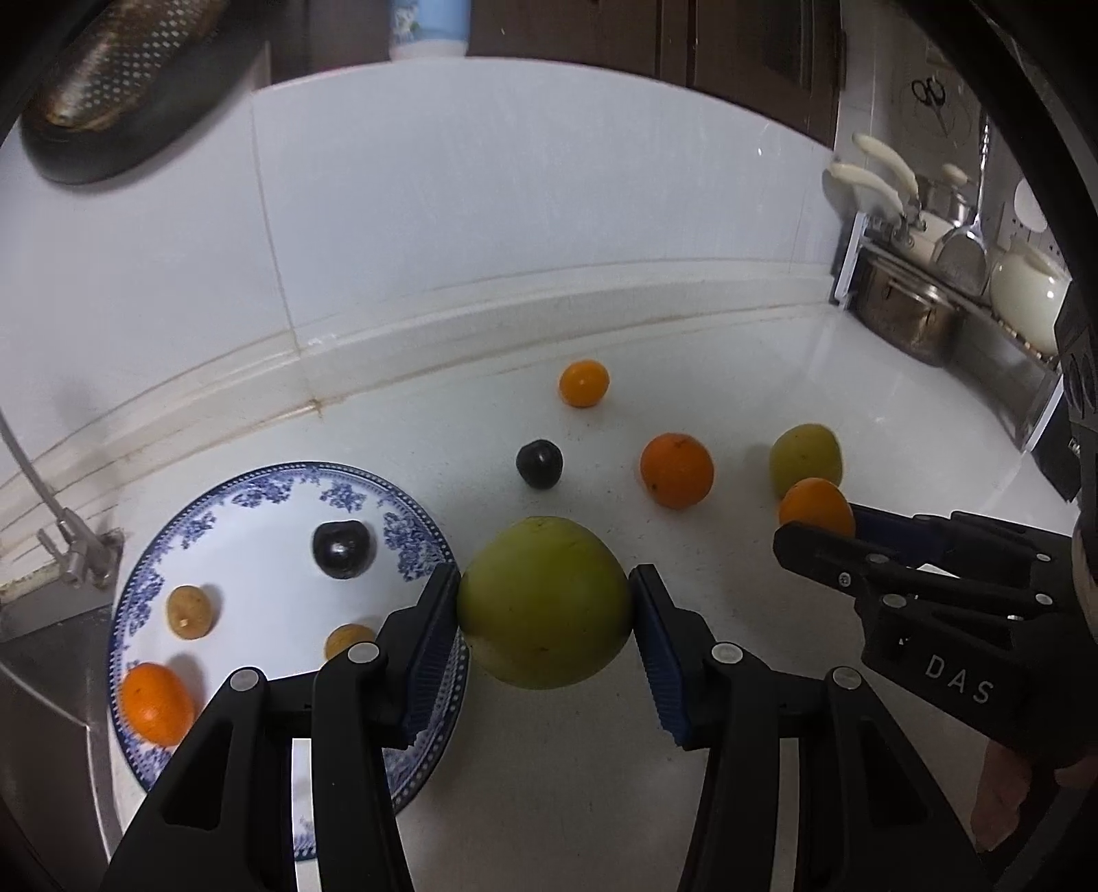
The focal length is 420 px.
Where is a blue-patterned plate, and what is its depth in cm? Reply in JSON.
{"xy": [206, 521], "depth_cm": 19.5}
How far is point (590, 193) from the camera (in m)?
0.294
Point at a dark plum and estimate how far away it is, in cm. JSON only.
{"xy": [342, 547], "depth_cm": 17.6}
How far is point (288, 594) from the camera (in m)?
0.175
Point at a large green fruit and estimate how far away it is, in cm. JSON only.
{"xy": [545, 602], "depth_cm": 9.3}
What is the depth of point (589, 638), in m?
0.093
